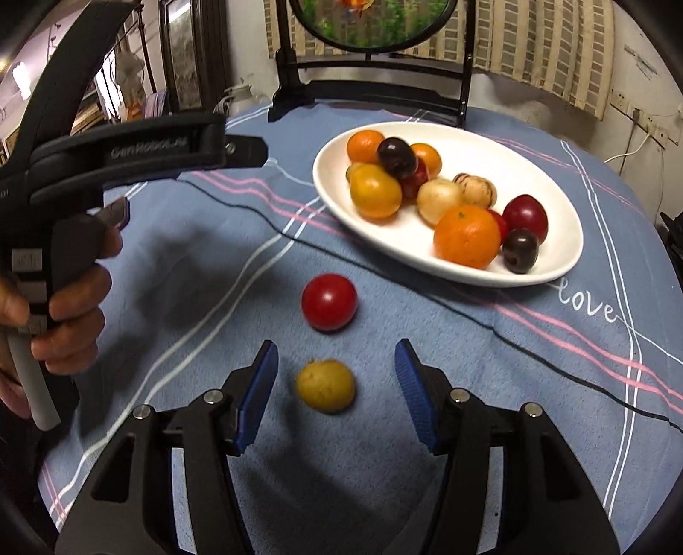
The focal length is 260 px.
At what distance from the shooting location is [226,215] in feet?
0.74

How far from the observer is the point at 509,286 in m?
0.13

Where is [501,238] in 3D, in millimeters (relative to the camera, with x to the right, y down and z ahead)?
(114, -29, 157)

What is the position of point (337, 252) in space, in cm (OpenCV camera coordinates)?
(-0.1, -1.9, 18.7)

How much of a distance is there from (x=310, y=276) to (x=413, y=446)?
124 mm

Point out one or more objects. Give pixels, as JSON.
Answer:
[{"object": "white plate", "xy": [551, 265]}]

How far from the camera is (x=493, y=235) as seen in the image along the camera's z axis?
0.441ft

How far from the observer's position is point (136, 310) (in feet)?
0.53

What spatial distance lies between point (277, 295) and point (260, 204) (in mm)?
99

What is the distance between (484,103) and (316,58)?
756 millimetres

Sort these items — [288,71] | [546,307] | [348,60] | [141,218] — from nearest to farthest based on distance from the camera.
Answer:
[546,307], [141,218], [348,60], [288,71]

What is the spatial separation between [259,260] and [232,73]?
5.442ft

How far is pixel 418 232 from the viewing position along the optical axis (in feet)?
0.62

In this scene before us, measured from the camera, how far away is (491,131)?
1.111 ft

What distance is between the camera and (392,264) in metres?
0.17

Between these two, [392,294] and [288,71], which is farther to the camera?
[288,71]

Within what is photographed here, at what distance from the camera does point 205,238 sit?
8.23 inches

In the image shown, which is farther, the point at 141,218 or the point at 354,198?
the point at 141,218
